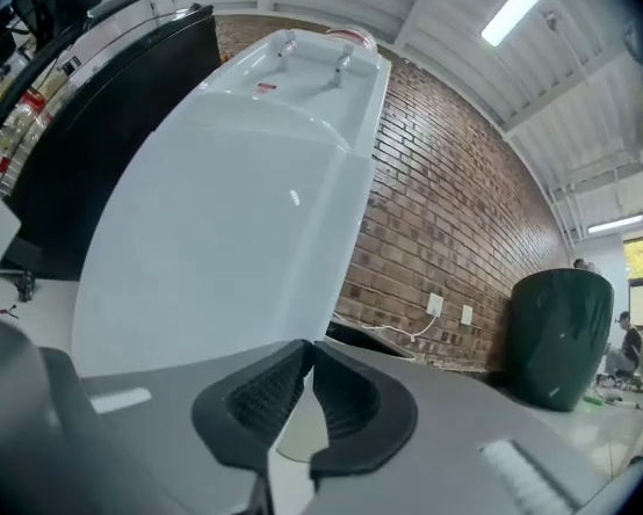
1. I'd like to know the distance between the spot at pixel (338, 179) and the spot seen at (225, 243). Use metres.
The straight-line distance between the spot at pixel (338, 179) and the spot seen at (225, 243) is 0.14 meters.
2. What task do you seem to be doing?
Possibly approaching or handling a white fixture
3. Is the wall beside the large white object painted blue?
No, it is a brown brick wall.
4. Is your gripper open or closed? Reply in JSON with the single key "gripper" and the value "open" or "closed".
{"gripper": "open"}
